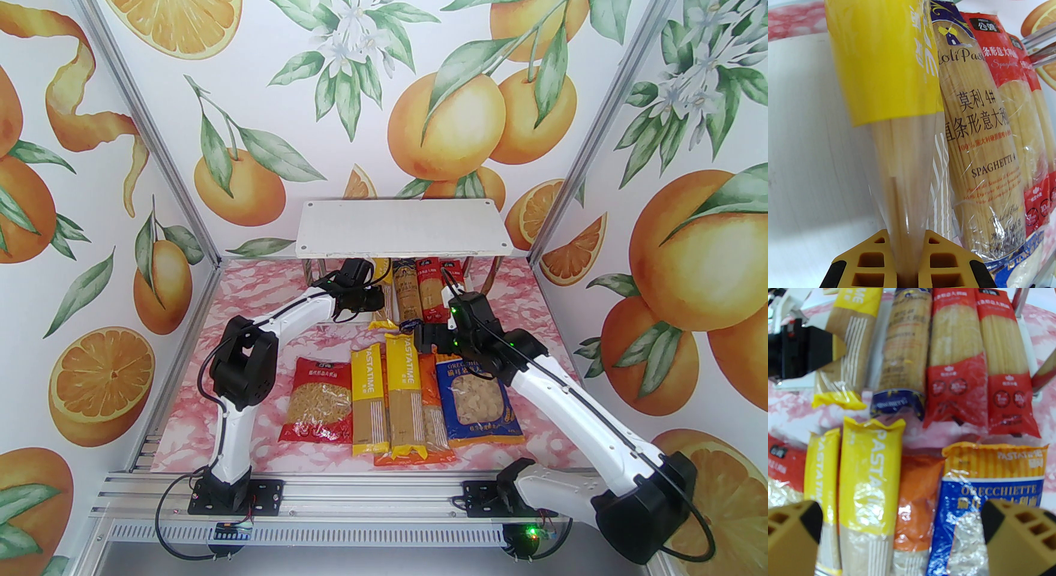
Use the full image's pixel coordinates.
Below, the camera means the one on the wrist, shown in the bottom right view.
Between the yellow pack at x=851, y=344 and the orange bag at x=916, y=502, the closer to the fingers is the orange bag.
